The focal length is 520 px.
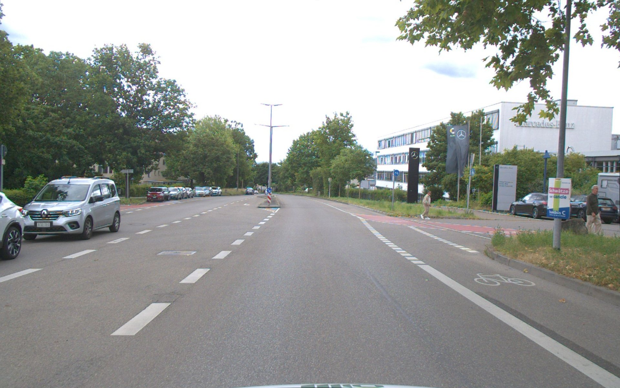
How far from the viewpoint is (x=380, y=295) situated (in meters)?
7.65

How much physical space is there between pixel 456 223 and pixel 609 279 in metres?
17.5

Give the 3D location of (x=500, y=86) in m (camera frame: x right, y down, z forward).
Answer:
(3.47, -1.87, 9.77)

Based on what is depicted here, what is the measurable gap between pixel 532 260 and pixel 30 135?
44.3 metres

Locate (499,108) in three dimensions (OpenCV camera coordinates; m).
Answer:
(22.37, -9.53, 63.36)

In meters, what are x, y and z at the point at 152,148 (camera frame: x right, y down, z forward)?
(-17.12, -4.25, 54.94)

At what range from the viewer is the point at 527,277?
9249mm

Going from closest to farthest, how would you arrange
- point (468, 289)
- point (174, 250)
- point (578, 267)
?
point (468, 289)
point (578, 267)
point (174, 250)

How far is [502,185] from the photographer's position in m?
35.5

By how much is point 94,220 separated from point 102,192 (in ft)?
4.29

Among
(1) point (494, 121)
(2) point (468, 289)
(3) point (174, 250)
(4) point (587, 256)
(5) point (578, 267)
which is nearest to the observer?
(2) point (468, 289)

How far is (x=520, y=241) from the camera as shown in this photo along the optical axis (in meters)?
13.2

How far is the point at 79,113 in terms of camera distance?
5612 centimetres

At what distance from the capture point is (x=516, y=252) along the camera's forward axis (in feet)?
37.0

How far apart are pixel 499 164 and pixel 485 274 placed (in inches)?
1120

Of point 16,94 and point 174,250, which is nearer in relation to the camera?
point 174,250

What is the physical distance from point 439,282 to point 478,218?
21.1 m

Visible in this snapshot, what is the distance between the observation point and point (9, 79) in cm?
2199

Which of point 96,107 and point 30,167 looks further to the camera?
point 96,107

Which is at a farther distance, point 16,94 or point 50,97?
point 50,97

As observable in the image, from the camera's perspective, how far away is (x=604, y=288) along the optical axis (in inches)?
304

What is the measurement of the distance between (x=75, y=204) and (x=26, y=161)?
1349 inches

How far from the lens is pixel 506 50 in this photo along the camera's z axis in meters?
9.43
